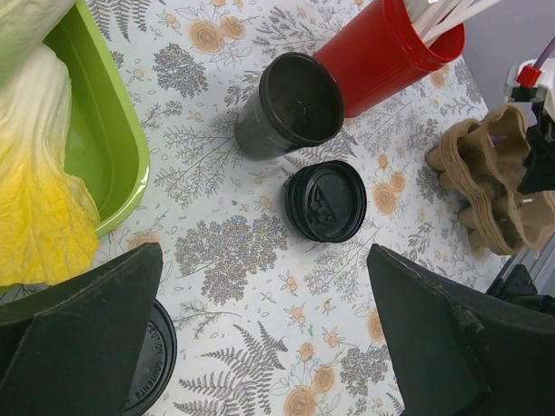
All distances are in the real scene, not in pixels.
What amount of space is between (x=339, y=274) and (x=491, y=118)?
33.0 cm

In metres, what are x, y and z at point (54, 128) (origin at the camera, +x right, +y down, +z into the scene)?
(-0.158, -0.056, 0.245)

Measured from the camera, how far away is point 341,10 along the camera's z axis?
1.758 ft

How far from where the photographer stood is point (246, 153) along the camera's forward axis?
1.302 ft

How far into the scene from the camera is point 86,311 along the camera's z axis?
8.8cm

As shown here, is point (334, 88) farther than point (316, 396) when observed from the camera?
No

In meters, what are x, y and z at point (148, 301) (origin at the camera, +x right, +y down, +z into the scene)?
(-0.049, 0.036, 0.134)

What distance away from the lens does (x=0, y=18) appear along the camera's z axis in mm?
186

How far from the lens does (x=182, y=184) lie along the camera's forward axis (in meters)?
0.362

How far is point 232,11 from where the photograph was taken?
43.4 cm

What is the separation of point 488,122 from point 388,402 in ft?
1.370

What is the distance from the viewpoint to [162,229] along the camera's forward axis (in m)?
0.344

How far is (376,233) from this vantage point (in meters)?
0.488

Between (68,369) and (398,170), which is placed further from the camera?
(398,170)

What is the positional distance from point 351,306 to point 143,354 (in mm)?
285

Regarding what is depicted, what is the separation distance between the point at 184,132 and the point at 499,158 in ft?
1.554

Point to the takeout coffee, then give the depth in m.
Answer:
(153, 350), 0.228 m

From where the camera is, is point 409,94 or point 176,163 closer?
point 176,163
